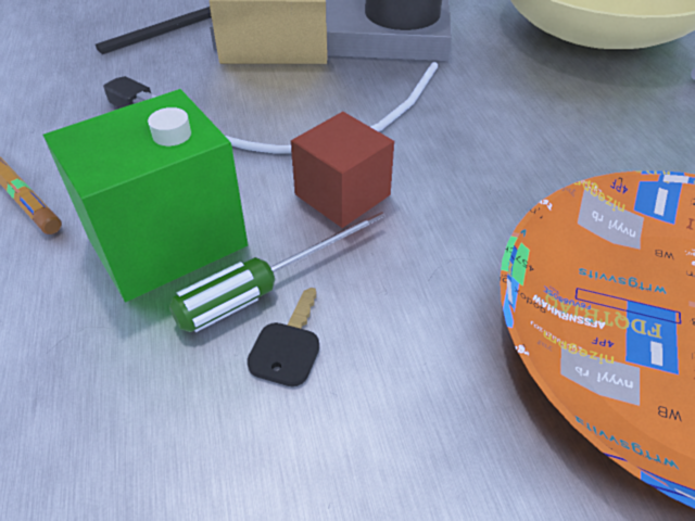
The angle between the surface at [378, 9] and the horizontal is 90 deg.
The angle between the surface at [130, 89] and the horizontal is 1 deg.
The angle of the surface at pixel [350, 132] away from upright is 90 deg.
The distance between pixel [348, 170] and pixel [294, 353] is 8.7 centimetres.
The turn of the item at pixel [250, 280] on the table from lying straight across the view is 36 deg.
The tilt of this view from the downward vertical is 43 deg.
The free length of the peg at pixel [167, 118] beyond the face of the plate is 0.8 centimetres.
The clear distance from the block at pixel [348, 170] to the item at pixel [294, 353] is 4.2 centimetres.
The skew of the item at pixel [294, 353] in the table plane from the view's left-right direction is 72 deg.
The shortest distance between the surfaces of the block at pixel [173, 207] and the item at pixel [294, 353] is 4.2 centimetres.
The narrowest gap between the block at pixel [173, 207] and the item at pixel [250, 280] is 1.8 centimetres.
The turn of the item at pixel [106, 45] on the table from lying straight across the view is 40 deg.
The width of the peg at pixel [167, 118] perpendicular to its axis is 1.5 centimetres.
